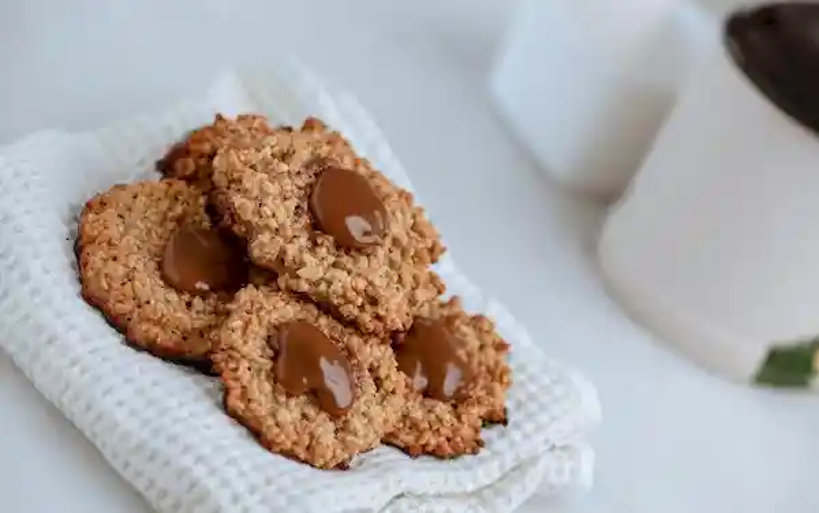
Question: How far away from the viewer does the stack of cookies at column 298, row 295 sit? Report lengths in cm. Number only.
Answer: 49.4

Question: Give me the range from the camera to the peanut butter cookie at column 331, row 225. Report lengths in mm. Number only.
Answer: 499

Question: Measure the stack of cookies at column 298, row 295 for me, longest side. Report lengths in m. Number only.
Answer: 0.118

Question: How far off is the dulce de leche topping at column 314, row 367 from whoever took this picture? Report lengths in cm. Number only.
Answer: 47.8

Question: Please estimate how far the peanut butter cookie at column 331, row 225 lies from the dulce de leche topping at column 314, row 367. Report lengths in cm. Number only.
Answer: 4.2

